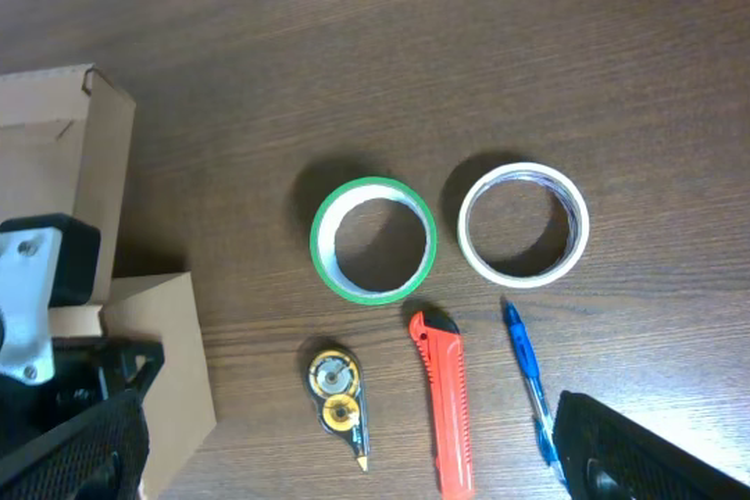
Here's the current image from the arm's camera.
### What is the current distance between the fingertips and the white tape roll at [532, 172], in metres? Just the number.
0.285

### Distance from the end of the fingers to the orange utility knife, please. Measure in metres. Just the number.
0.253

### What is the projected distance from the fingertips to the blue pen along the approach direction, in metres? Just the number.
0.203

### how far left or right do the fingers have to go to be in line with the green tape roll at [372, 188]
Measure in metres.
0.012 right

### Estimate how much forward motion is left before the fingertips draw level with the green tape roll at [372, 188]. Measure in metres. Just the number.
0.240

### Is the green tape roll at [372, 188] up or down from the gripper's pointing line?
down

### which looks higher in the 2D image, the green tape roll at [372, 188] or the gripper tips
the green tape roll at [372, 188]

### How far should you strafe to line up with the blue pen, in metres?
0.124 right

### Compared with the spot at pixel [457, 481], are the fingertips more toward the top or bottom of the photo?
top

